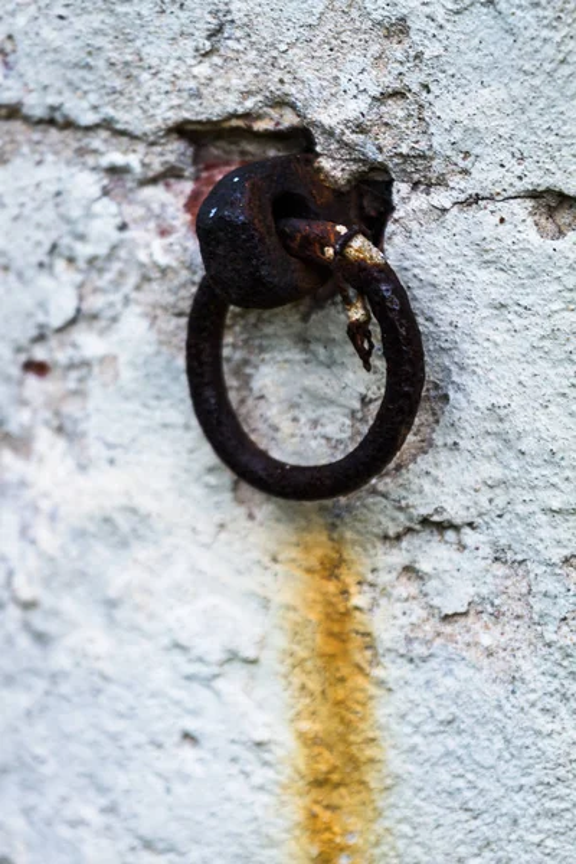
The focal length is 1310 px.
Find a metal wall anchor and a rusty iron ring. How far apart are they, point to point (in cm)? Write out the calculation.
Metal wall anchor: at (288, 265), depth ≈ 53.4 cm
Rusty iron ring: at (395, 357), depth ≈ 52.2 cm
Gap across the image ≈ 5.7 cm
Depth gap = 53.4 − 52.2 = 1.2 cm
Total distance = √(gap across the image² + depth gap²) = √(5.7² + 1.2²) = 5.8 cm
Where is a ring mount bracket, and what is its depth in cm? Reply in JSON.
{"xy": [257, 234], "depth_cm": 51.9}
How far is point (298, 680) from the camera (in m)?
0.601
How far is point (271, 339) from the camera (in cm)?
59.9
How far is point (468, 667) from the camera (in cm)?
56.8
